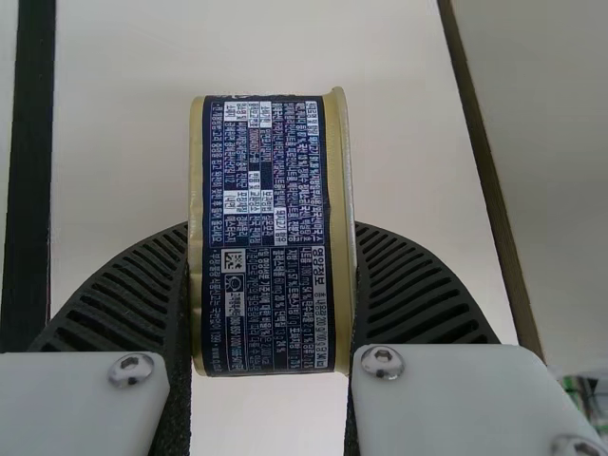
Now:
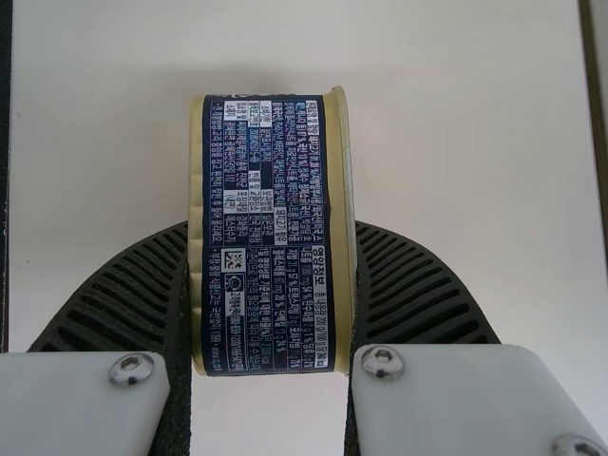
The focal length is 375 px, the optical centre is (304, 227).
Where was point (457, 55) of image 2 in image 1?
[358, 101]
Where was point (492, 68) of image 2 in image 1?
[385, 107]
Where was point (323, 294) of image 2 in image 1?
moved
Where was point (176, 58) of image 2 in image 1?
[159, 121]
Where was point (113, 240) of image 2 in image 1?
[120, 244]
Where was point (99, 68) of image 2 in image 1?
[108, 132]
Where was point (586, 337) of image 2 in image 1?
[481, 297]
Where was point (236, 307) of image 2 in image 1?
moved
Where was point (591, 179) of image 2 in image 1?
[471, 178]
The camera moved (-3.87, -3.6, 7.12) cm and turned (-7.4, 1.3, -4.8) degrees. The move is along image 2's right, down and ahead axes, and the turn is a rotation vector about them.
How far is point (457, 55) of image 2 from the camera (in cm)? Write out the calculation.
Match in image 1: (358, 101)
Lens distortion: small
With the camera's turn undone = (358, 101) rotated by (7.4, -1.3, 4.8) degrees = (365, 50)
Parallax in x = 365 - 457 = -92 px
Pixels from centre = 365 - 304 = 61 px
Depth = (focal length · move right - pixels from centre · move ahead) / parallax = (375 · (-3.87) - 61 · 7.12) / (-92) = (-1451.25 - 434.32) / (-92) = -1885.57 / (-92) = 20.5 cm
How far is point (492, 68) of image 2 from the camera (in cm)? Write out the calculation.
Match in image 1: (385, 107)
Lens distortion: small
With the camera's turn undone = (385, 107) rotated by (7.4, -1.3, 4.8) degrees = (392, 59)
Parallax in x = 392 - 492 = -100 px
Pixels from centre = 392 - 304 = 88 px
Depth = (focal length · move right - pixels from centre · move ahead) / parallax = (375 · (-3.87) - 88 · 7.12) / (-100) = (-1451.25 - 626.56) / (-100) = -2077.81 / (-100) = 20.8 cm
